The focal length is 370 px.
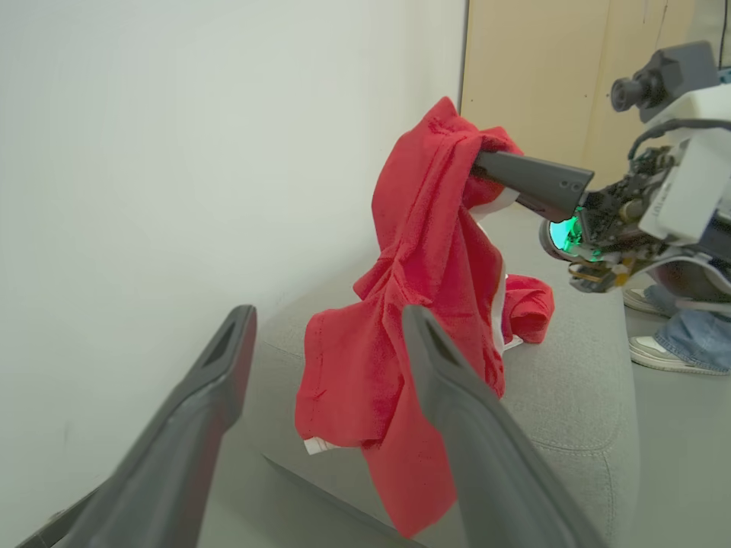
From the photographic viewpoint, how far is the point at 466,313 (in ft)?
0.720

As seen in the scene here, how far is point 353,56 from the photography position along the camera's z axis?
43.37 inches

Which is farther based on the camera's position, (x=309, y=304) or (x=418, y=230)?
(x=309, y=304)

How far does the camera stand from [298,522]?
678 mm

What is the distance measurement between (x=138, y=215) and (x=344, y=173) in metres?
0.690

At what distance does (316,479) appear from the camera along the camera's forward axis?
60.0cm

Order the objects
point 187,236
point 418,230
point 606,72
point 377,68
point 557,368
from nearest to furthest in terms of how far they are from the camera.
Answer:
point 418,230, point 557,368, point 187,236, point 377,68, point 606,72

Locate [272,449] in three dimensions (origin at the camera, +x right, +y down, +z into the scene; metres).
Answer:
(-0.161, 0.306, 0.640)

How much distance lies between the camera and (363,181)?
4.320ft

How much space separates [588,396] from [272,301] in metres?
0.775

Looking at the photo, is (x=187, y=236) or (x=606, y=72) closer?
(x=187, y=236)

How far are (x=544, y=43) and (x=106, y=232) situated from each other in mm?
1778

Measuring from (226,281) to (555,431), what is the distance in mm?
715

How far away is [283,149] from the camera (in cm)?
93.3

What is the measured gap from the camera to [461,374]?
0.077 metres

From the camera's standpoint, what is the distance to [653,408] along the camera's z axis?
0.900 metres

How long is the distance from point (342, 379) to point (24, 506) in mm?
717

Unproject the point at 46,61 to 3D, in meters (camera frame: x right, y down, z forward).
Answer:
(-0.460, -0.308, 0.476)

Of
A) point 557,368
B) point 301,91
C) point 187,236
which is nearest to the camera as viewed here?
point 557,368

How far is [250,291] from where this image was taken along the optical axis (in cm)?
95.0

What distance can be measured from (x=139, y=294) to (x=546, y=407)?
69.8 centimetres

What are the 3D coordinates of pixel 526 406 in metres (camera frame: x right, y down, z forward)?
(0.189, 0.156, 0.451)

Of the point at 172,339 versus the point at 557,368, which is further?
the point at 172,339
